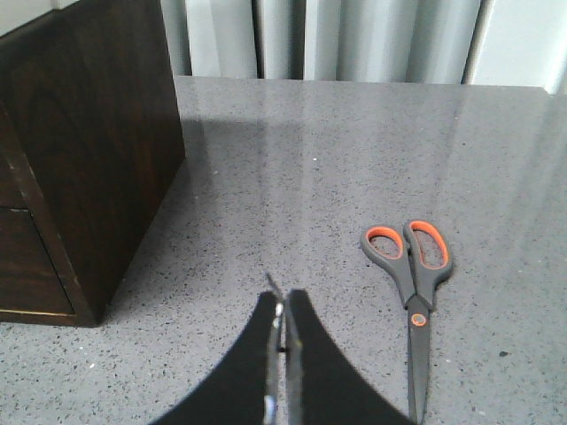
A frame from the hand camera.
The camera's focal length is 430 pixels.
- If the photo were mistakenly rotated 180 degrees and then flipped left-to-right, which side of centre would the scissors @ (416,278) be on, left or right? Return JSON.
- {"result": "right"}
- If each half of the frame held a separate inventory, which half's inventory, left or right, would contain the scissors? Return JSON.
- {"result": "right"}
